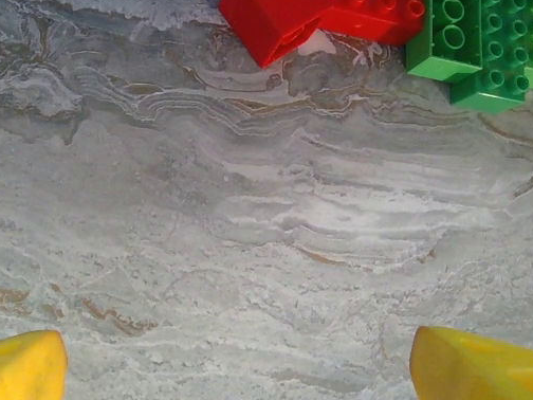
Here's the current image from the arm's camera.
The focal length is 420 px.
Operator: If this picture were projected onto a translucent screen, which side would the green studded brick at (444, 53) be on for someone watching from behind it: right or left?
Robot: left
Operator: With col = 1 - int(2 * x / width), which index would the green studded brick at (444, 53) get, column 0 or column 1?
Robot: column 0
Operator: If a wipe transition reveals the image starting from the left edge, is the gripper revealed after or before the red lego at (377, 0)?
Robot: before
